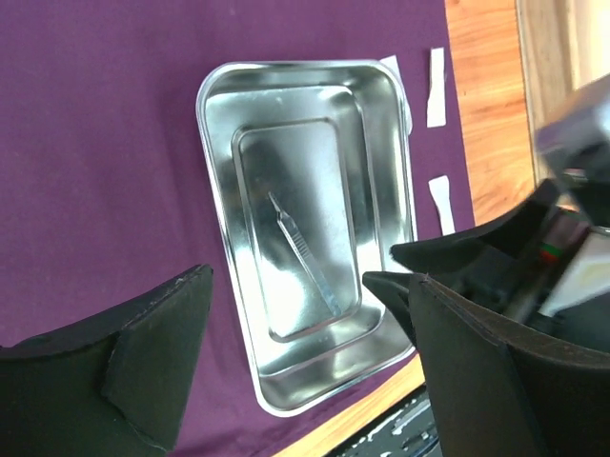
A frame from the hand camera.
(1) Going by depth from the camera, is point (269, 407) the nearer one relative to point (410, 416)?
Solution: Yes
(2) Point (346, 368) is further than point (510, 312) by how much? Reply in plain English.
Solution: Subtracting the depth of point (510, 312) from that of point (346, 368) gives 16.2 centimetres.
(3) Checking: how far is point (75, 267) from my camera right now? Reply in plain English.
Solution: Seen from the camera, point (75, 267) lies at a depth of 22.8 centimetres.
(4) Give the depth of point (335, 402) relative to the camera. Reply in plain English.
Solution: The depth of point (335, 402) is 32.3 centimetres.
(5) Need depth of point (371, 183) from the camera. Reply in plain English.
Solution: In this image, the depth of point (371, 183) is roughly 33.3 centimetres.
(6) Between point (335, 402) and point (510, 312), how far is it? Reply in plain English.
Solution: The Euclidean distance from point (510, 312) to point (335, 402) measures 21.9 centimetres.
